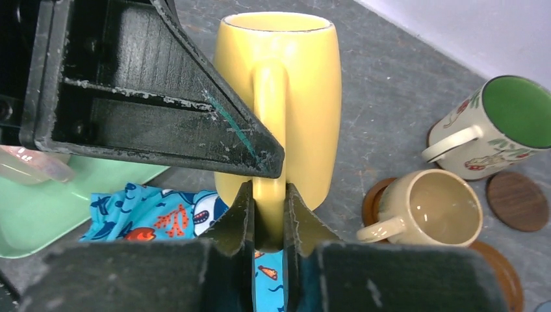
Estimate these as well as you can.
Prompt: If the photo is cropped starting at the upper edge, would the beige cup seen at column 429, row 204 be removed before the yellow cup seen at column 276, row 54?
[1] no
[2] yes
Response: 1

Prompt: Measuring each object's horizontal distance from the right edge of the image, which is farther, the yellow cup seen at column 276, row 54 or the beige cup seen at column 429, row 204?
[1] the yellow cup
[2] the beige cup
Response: 1

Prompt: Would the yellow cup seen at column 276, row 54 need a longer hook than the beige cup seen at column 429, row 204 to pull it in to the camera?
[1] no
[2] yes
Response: 1

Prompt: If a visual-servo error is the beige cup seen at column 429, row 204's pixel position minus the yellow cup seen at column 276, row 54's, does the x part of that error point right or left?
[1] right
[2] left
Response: 1

